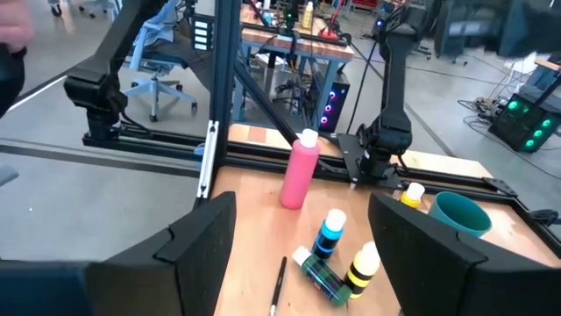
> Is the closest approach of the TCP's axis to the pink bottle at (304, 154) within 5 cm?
Nope.
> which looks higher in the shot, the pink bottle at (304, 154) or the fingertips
The pink bottle at (304, 154).
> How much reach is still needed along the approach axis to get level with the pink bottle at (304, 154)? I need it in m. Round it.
~0.36 m.
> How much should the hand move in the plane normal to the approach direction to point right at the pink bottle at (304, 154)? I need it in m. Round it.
Right by 0.03 m / down by 0.11 m.
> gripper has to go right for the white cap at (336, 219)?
Yep.
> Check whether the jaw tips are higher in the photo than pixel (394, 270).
Yep.
